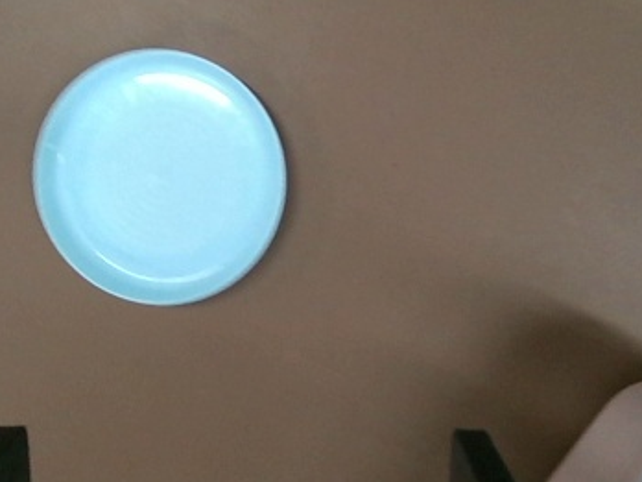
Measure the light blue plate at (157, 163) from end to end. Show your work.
True size: about 18.6 cm
Endpoints: (159, 50), (159, 303)
Size in the image = 303 - 50 = 253 px
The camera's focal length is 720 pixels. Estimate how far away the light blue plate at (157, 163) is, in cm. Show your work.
Distance from the camera = focal length * true size / size in the image = 720 * 18.6 / 253 = 52.9 cm
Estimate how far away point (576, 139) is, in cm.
51.1
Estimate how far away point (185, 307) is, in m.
0.545
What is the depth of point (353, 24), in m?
0.519
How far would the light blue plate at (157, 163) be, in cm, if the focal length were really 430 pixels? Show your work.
Distance from the camera = focal length * true size / size in the image = 430 * 18.6 / 253 = 31.6 cm
